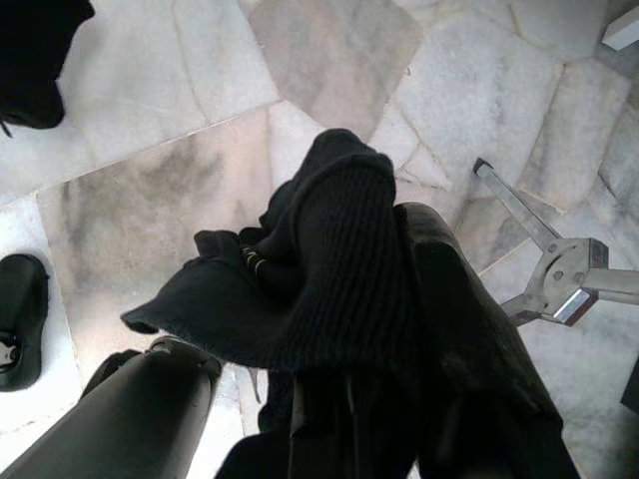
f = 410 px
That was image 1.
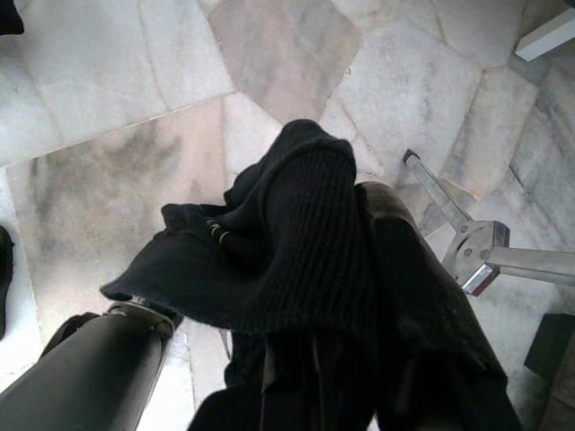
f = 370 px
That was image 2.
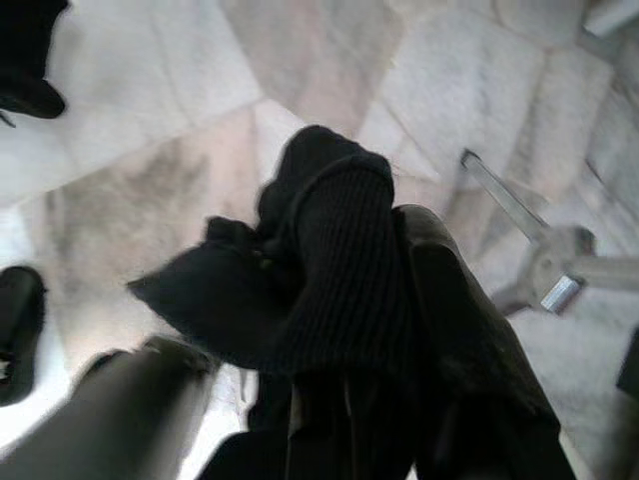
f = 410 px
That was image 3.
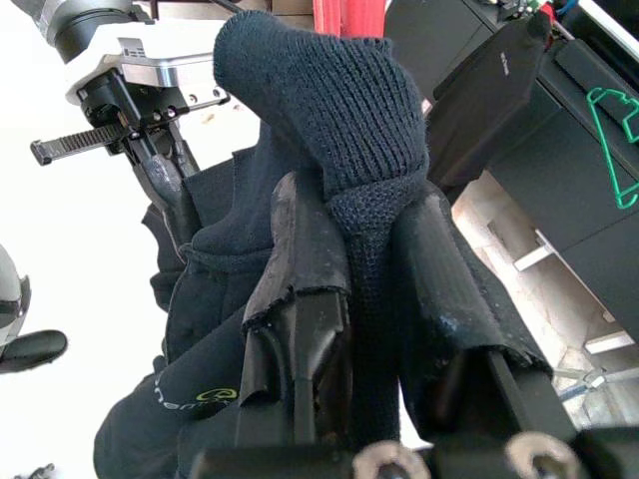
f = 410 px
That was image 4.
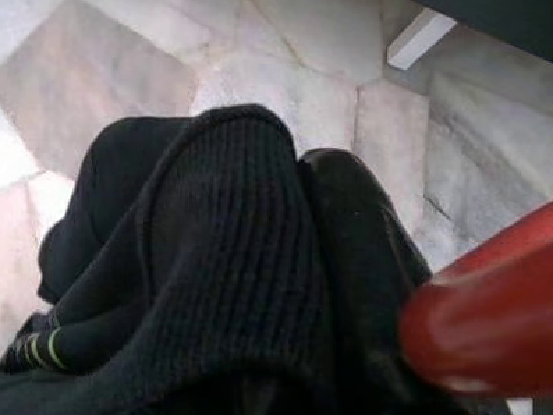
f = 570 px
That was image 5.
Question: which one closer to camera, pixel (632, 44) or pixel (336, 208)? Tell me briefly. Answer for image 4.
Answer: Between pixel (632, 44) and pixel (336, 208), the one that comes first in depth is pixel (336, 208).

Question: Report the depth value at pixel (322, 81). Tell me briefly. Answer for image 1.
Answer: In camera coordinates, pixel (322, 81) has a depth of 651 millimetres.

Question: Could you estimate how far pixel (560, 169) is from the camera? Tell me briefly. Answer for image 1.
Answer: The distance from the camera to pixel (560, 169) is 737 millimetres.

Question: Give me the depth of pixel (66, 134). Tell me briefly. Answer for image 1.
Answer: The camera is separated from pixel (66, 134) by 591 millimetres.

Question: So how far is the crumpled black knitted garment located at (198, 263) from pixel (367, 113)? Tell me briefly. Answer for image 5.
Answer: The distance from the crumpled black knitted garment located at (198, 263) to pixel (367, 113) is 884 millimetres.

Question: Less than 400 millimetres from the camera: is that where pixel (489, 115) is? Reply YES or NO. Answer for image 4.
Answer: NO.

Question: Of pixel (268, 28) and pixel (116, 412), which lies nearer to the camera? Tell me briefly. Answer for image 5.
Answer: Comparing pixel (268, 28) and pixel (116, 412), the smaller distance from the camera belongs to pixel (116, 412).

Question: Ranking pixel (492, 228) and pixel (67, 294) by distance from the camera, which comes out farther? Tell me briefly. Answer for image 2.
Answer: Of pixel (492, 228) and pixel (67, 294), the one sitting further away is pixel (67, 294).

